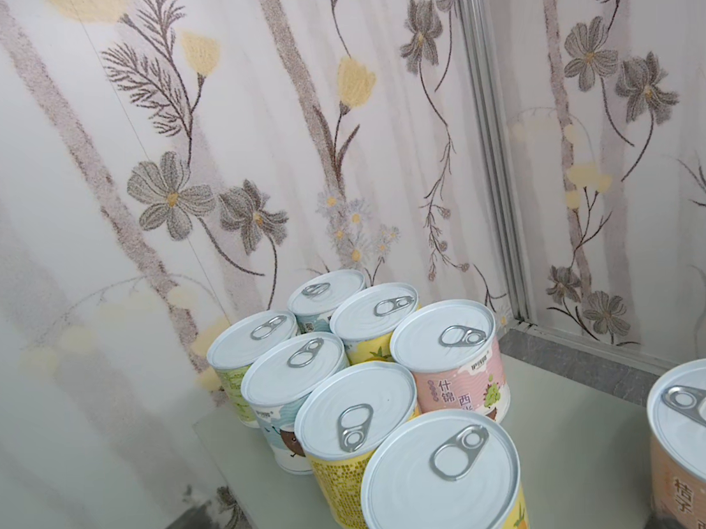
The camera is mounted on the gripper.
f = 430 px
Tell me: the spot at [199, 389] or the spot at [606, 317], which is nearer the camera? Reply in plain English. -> Comparing how far the spot at [199, 389] and the spot at [606, 317] are from the camera, the nearer is the spot at [199, 389].
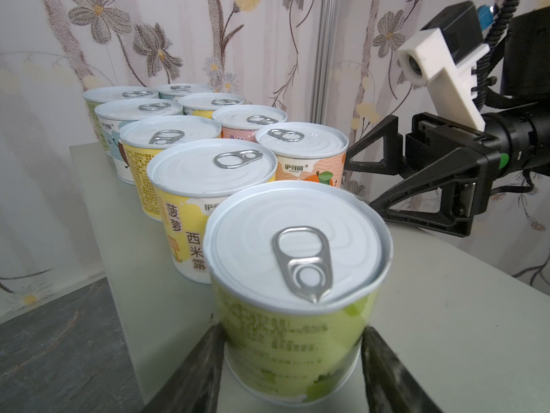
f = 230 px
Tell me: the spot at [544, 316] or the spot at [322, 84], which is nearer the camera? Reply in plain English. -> Comparing how far the spot at [544, 316] and the spot at [322, 84] are from the camera, the nearer is the spot at [544, 316].
